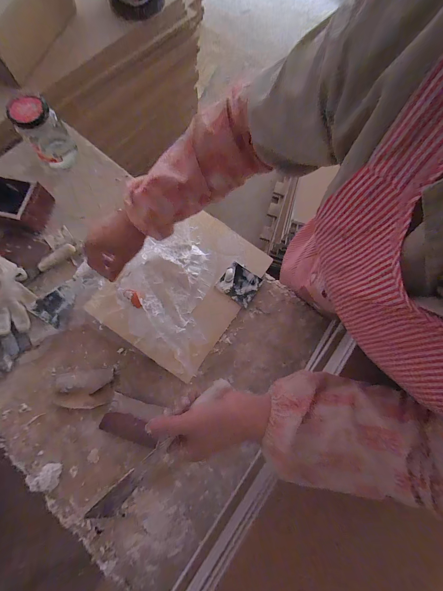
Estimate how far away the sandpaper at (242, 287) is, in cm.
56.9
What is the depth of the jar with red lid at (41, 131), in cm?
59.2
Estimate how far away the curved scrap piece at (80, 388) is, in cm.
50.5
